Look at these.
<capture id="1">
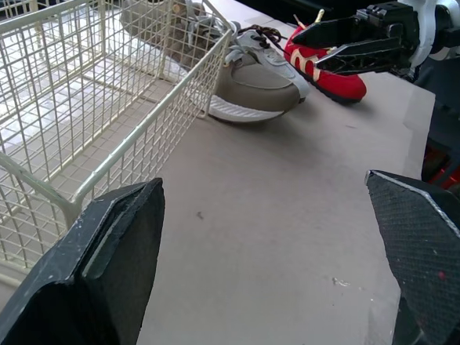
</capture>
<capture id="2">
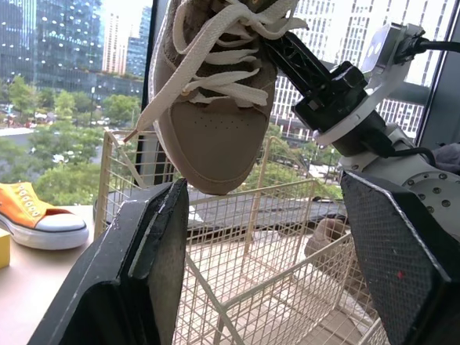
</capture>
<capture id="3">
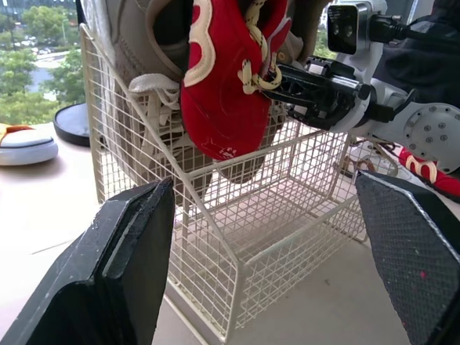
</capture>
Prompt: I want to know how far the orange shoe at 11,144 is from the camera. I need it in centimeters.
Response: 43.0

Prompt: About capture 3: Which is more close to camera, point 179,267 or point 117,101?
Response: point 117,101

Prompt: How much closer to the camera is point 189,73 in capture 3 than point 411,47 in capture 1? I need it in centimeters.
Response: 8.4

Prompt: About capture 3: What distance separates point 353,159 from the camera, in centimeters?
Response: 52.2

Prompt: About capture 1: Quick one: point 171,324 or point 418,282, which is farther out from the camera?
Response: point 171,324

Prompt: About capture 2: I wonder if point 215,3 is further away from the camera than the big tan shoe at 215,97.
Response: no

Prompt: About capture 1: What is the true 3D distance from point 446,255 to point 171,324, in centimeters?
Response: 17.4

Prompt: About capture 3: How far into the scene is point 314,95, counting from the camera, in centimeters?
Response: 25.2

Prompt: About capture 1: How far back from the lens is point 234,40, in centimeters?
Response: 36.5

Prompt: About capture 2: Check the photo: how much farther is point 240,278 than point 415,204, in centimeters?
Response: 38.9

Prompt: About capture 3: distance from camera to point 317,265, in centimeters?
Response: 33.7

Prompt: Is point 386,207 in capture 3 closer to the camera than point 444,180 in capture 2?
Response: yes

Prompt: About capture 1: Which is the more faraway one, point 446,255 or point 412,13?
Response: point 412,13

